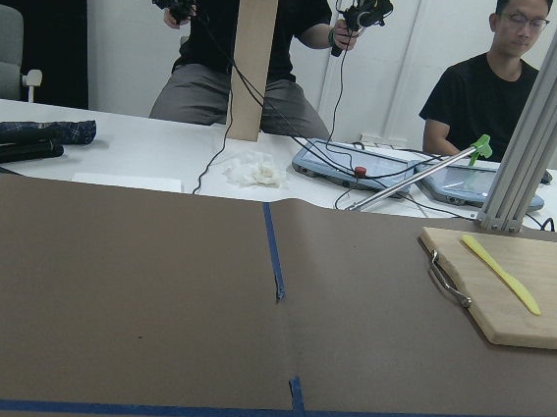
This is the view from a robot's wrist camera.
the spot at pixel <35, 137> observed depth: 956 millimetres
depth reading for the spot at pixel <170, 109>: 1404 millimetres
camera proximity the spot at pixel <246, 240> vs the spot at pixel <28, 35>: the spot at pixel <246, 240>
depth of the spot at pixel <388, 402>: 407 millimetres
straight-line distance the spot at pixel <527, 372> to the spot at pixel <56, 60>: 2357 millimetres
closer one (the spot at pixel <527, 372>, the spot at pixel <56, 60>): the spot at pixel <527, 372>
